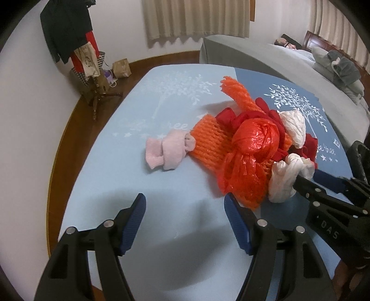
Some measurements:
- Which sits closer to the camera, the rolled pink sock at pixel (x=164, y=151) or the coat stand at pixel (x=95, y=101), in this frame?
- The rolled pink sock sits closer.
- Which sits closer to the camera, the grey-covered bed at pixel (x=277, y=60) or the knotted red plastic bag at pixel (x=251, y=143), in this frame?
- The knotted red plastic bag sits closer.
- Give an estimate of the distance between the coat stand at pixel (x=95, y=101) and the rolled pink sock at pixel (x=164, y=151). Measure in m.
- About 1.362 m, straight-line.
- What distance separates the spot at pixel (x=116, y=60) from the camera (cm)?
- Depth: 145.5 cm.
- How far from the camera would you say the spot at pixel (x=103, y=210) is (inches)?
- Maybe 6.2 in.
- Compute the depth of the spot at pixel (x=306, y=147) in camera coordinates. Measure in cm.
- I'd estimate 16.3 cm.
